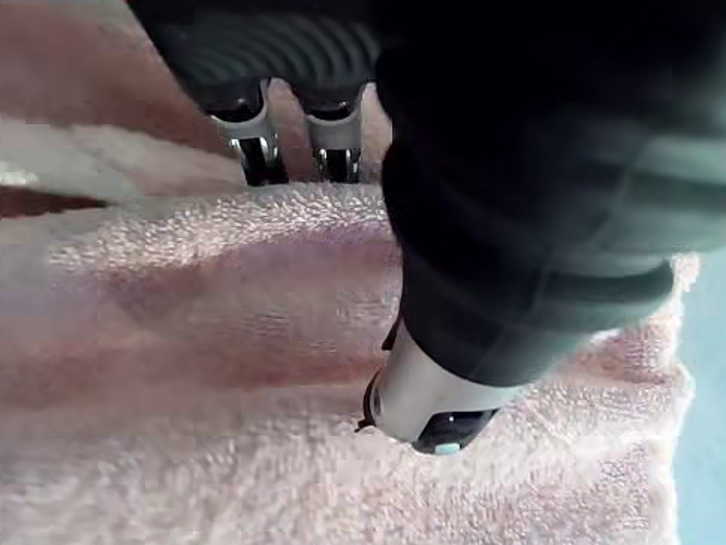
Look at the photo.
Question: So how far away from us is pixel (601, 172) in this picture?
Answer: about 0.05 m

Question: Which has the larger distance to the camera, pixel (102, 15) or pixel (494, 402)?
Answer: pixel (102, 15)

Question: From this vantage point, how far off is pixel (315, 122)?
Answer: about 0.13 m

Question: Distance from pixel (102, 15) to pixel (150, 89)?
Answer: about 0.03 m

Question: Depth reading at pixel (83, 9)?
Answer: about 0.17 m

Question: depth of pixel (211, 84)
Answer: about 0.10 m

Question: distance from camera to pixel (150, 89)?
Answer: about 0.17 m

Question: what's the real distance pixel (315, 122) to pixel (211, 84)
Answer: about 0.03 m

